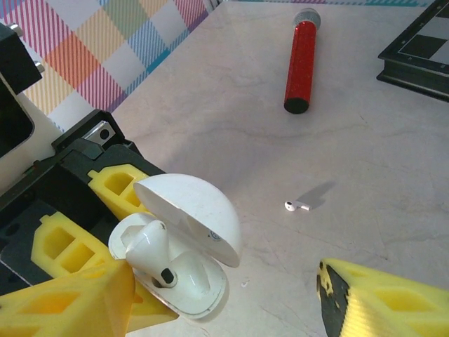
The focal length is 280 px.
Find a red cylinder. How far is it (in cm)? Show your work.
Pixel: (302, 63)
Endpoints: (290, 59), (313, 62)
Apparent size = sqrt((313 - 290)^2 + (62 - 59)^2) = 23 px
Real size: about 4.0 cm
Distance from the camera = focal length * real size / apparent size = 280 * 4.0 / 23 = 48.7 cm
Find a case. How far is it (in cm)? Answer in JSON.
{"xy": [179, 270], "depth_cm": 9.2}
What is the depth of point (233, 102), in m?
0.52
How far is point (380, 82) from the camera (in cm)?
41.7
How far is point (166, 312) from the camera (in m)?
0.10
